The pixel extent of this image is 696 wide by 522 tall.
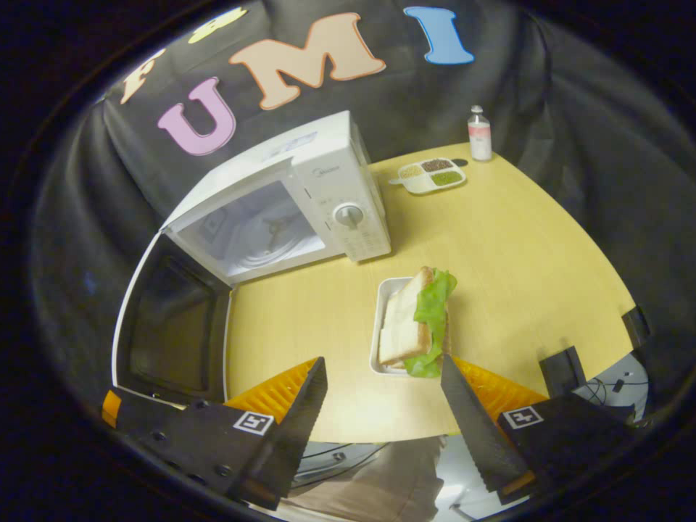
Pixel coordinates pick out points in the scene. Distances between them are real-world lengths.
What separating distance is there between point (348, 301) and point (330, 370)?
5.42 inches

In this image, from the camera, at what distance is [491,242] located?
35.4cm

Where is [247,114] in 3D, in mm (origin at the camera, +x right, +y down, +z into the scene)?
(-308, -472, 494)

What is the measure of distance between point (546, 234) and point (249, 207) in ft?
2.442

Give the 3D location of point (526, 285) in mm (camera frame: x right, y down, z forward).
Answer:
(273, 41, 281)

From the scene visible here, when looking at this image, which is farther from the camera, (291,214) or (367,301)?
(291,214)

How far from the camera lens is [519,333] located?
24.7 cm

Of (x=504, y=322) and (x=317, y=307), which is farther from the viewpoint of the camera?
(x=317, y=307)

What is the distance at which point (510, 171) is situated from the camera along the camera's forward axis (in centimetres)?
43.7

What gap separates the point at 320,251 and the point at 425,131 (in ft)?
1.670

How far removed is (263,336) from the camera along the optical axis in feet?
1.386

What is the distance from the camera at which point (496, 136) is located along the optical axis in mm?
539

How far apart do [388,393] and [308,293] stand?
25.5cm

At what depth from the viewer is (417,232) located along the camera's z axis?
1.421ft

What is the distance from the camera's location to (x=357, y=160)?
27.3cm

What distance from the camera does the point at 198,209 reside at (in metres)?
0.343

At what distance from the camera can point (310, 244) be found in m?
0.470

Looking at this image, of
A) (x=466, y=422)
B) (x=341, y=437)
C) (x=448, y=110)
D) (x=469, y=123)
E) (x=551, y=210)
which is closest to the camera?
(x=466, y=422)

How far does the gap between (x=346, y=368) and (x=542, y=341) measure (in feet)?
0.976

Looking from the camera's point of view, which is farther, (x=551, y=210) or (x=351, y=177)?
(x=551, y=210)

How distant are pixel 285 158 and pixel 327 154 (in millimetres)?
71

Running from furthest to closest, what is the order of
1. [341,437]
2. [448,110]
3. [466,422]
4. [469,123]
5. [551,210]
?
[448,110], [469,123], [551,210], [341,437], [466,422]

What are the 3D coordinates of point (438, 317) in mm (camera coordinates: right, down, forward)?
(89, 63, 213)
